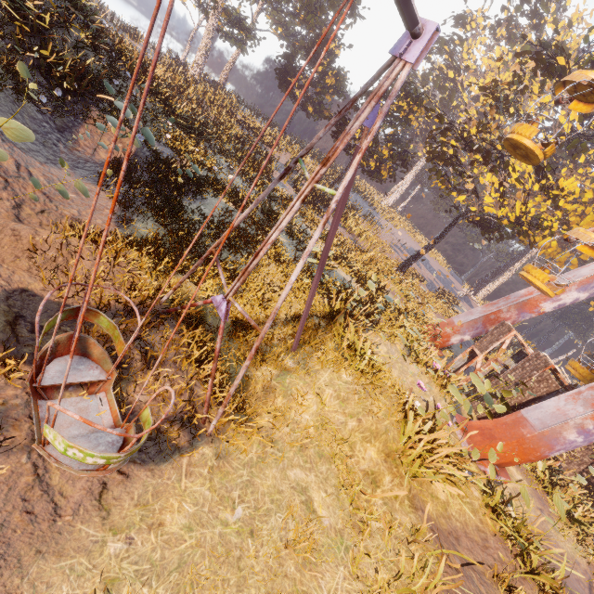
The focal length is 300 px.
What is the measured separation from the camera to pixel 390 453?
693 centimetres

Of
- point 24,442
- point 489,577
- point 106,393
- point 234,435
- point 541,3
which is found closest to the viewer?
point 24,442

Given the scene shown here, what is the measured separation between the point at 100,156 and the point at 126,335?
8.65 metres

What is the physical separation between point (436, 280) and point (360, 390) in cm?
3300

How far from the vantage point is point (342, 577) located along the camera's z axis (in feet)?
14.8

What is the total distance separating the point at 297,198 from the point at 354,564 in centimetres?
560

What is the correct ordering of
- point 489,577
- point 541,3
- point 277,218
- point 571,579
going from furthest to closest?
point 541,3 > point 277,218 > point 571,579 > point 489,577

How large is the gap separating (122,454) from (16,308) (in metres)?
3.52

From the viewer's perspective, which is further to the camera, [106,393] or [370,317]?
[370,317]

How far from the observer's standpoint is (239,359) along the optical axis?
299 inches

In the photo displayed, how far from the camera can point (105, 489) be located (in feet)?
12.9

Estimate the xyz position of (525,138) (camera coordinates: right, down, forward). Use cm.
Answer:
(812, -562, 1055)

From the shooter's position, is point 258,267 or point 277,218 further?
point 277,218

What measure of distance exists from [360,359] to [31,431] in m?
6.79

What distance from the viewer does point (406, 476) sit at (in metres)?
6.18

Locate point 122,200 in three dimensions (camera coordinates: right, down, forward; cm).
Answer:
(-564, -311, 962)

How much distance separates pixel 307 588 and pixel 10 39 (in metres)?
15.2

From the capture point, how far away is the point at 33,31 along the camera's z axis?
926 cm

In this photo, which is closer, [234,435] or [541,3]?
[234,435]

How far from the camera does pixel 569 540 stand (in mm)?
10266

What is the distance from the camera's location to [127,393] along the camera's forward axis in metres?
4.46

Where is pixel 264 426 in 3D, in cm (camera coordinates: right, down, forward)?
(-60, 235, 539)

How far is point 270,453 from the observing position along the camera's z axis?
5.44 meters
